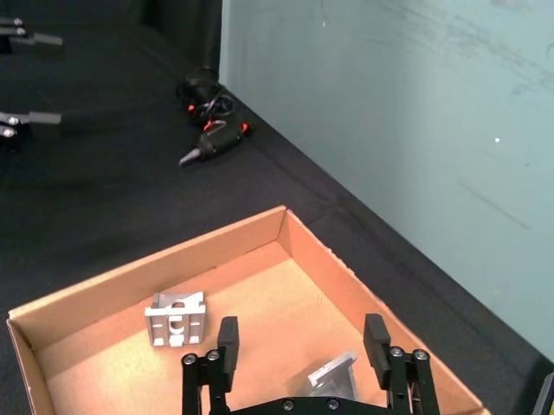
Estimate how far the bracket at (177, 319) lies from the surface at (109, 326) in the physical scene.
2.3 inches

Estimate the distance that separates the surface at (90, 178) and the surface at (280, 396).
10.1 inches

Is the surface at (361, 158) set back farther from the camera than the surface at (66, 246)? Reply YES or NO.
YES

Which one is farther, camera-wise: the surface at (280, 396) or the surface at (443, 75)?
the surface at (443, 75)

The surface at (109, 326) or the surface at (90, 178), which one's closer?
the surface at (109, 326)

